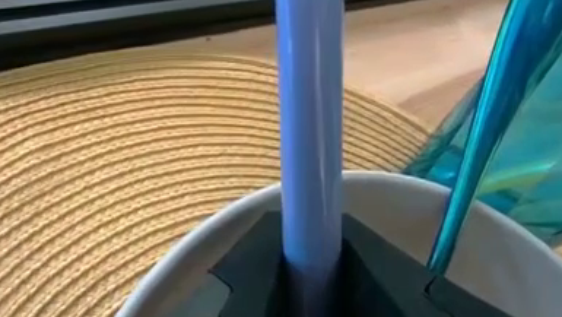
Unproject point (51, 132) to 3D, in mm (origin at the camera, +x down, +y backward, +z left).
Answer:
(-10, -175, 86)

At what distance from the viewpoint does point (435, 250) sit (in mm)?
126

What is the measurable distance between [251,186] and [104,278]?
0.067 m

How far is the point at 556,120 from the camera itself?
151mm

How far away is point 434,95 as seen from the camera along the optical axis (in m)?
0.271

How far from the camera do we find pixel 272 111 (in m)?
0.219

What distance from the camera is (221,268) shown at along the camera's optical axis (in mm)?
76

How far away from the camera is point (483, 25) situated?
333 mm

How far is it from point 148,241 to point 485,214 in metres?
0.110

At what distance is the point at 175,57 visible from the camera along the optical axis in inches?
8.47

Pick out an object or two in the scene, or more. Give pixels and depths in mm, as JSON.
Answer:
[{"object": "pale lilac plastic utensil handle", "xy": [310, 79], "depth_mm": 73}]

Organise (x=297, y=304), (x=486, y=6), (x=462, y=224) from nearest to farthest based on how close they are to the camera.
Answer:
(x=297, y=304) < (x=462, y=224) < (x=486, y=6)

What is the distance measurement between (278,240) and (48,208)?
0.348ft

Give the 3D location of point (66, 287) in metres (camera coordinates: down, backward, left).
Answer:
(0.041, -0.149, 0.069)

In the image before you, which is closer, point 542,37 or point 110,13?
point 542,37

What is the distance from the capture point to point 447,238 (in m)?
0.124

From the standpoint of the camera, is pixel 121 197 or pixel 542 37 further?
pixel 121 197

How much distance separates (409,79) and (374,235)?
19.5 cm
